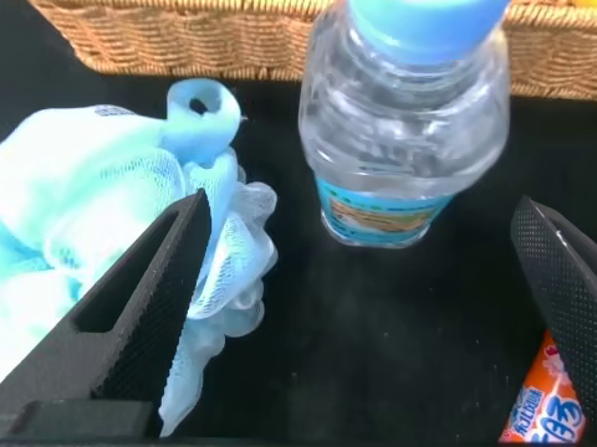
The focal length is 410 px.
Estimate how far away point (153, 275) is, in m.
0.092
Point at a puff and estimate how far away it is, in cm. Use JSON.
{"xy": [60, 211], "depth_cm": 13.8}
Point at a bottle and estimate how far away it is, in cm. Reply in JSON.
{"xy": [408, 124], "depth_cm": 10.3}
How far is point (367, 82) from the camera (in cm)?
9.7
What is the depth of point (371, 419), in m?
0.206
